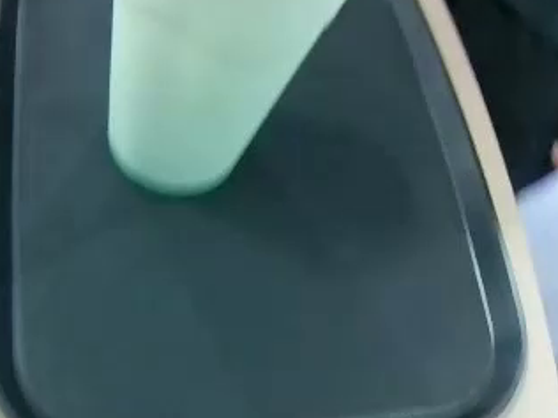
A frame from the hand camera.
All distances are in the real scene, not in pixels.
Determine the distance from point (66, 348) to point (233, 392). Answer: Close to 77 mm.
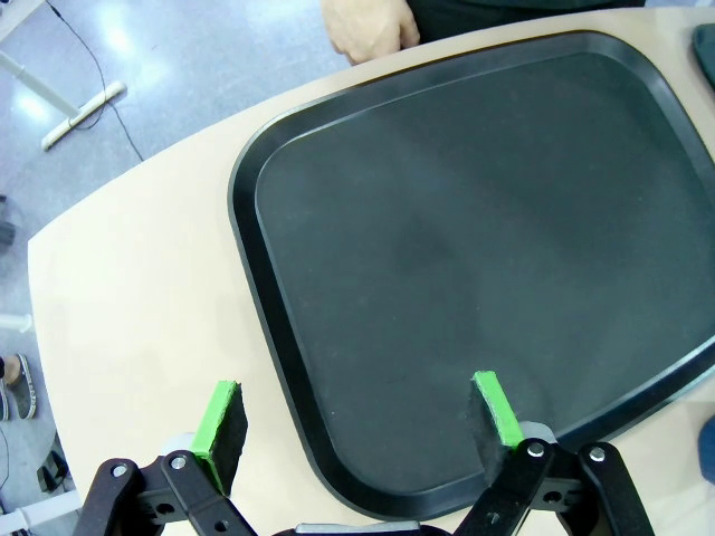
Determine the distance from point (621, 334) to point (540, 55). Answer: Close to 204 mm.
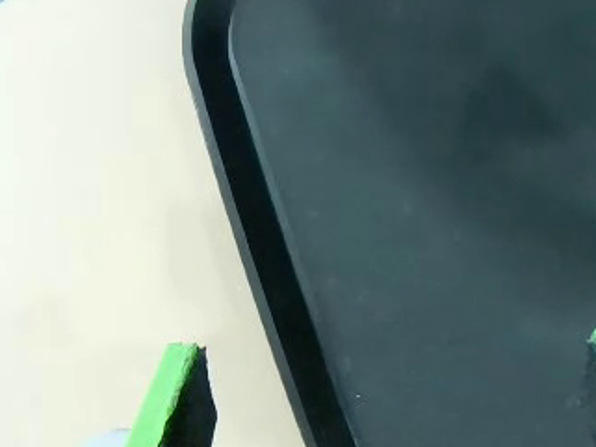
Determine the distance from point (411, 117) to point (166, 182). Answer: Close to 97 mm.
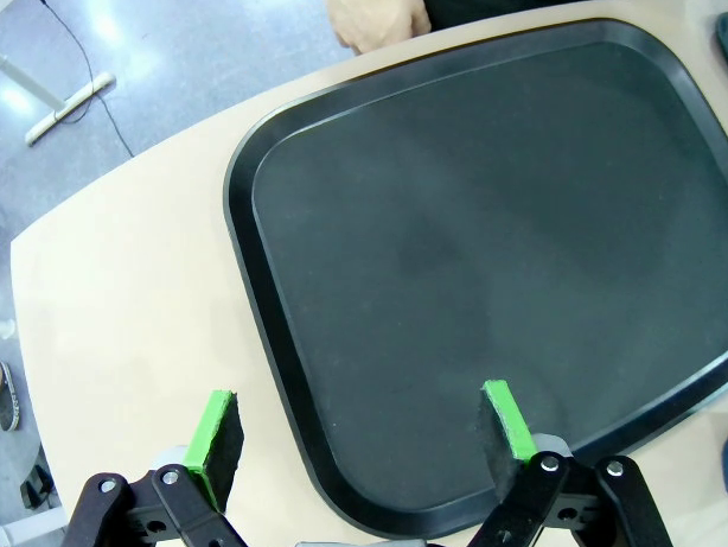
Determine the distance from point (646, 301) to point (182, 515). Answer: Close to 253 mm.
